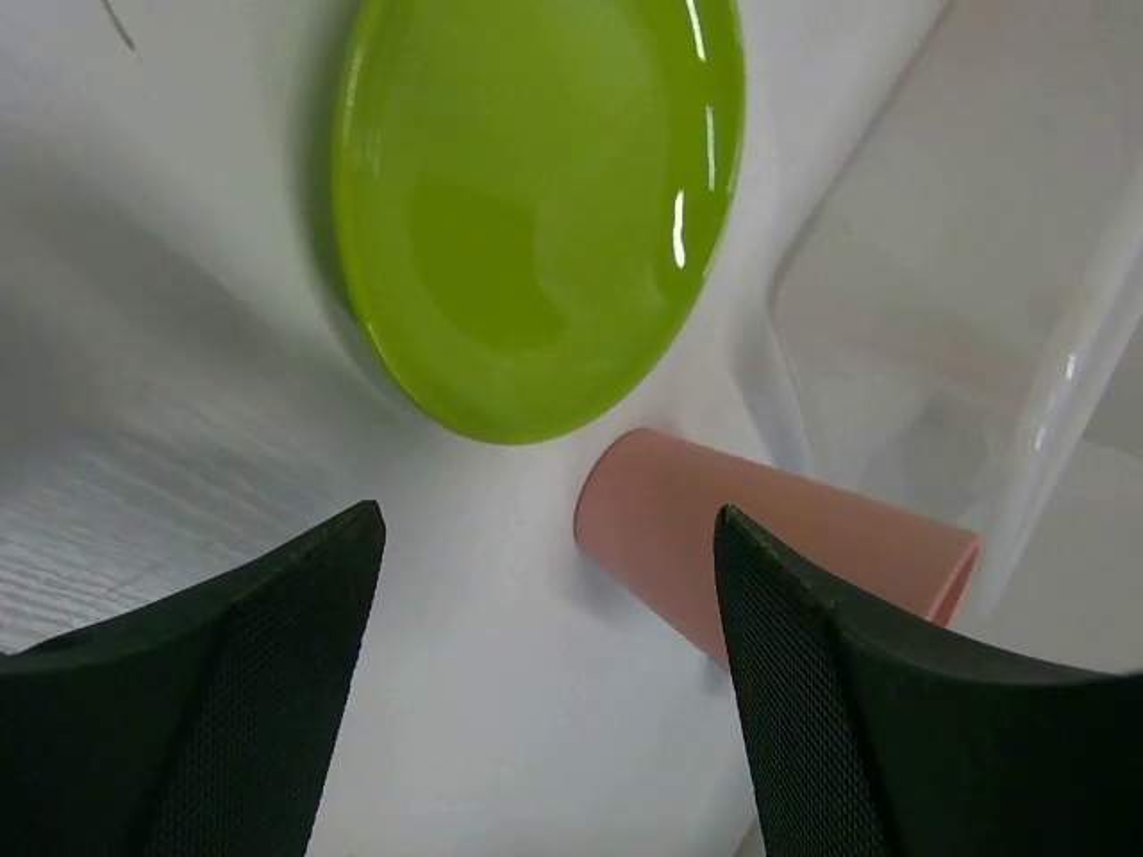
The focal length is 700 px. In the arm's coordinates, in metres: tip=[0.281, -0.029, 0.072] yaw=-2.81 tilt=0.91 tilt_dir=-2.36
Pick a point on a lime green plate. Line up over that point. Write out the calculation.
Lime green plate: at (538, 150)
Spot straight below the gripper: (371, 419)
Offset right in the picture ~ 0.058 m
Offset up in the picture ~ 0.061 m
Picture right, in the arm's axes = (cos(yaw), sin(yaw)) = (cos(-2.81), sin(-2.81)) = (-0.946, -0.326)
Picture up, in the arm's axes = (-sin(yaw), cos(yaw)) = (0.326, -0.946)
Move = offset right * picture right + offset up * picture up = 0.058 * (-0.946, -0.326) + 0.061 * (0.326, -0.946) = (-0.035, -0.077) m
New position = tip + move = (0.281, -0.029) + (-0.035, -0.077) = (0.246, -0.106) m
Distance to move = sqrt((-0.035)**2 + (-0.077)**2) = 0.085 m
Lined up already (within 0.02 m)? 0.085 >= 0.02, so no
